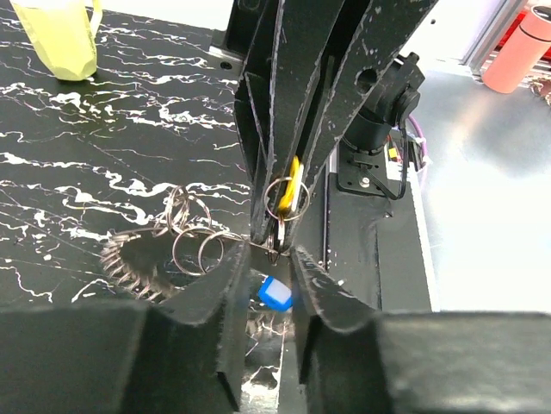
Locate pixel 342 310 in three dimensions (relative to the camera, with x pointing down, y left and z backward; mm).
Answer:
(23, -15, -76)

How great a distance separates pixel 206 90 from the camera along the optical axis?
0.538 meters

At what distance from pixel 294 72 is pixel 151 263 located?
11.91 inches

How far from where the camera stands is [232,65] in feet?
0.546

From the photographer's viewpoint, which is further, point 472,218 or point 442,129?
point 442,129

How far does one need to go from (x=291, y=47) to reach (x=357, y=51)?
0.023 metres

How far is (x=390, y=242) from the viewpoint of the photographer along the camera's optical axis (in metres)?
0.415

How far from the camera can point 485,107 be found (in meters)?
0.618

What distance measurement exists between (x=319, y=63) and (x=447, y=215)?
0.405 metres

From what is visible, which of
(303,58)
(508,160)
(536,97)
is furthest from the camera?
(536,97)

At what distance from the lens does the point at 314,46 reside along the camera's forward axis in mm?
115

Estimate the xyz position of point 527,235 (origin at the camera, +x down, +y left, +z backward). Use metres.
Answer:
(0.034, -0.344, -0.455)

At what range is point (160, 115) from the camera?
491 mm

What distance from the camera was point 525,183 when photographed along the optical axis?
515 millimetres

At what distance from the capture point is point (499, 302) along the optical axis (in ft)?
1.282

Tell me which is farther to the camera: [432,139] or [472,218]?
[432,139]

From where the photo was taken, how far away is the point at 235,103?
0.172 meters

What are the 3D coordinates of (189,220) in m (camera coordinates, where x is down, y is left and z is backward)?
(0.012, 0.103, -0.398)

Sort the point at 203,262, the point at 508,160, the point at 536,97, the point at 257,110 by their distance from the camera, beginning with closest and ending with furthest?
the point at 257,110
the point at 203,262
the point at 508,160
the point at 536,97

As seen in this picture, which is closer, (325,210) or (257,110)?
(257,110)

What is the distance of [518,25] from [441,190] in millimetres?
369

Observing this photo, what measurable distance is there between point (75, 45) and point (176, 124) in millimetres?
172
